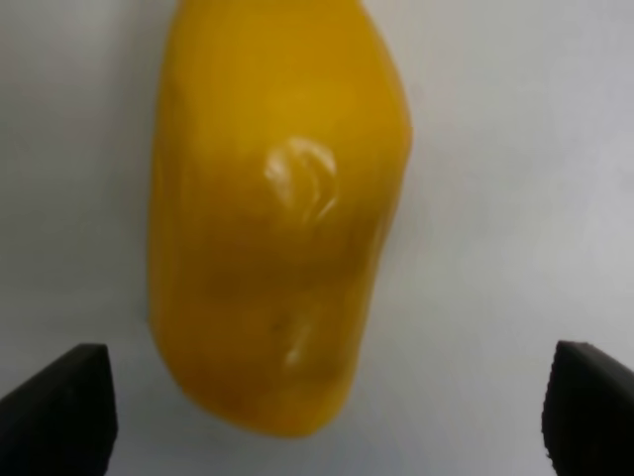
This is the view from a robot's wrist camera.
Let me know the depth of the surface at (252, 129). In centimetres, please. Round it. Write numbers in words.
twelve centimetres
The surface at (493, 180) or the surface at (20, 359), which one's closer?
the surface at (493, 180)
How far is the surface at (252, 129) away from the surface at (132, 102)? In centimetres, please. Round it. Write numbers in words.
seven centimetres
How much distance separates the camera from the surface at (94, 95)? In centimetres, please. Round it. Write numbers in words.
eighteen centimetres
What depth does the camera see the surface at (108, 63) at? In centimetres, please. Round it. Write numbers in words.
seventeen centimetres
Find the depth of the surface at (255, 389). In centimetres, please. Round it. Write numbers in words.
fourteen centimetres
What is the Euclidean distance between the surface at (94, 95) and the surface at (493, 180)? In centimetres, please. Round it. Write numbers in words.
twelve centimetres
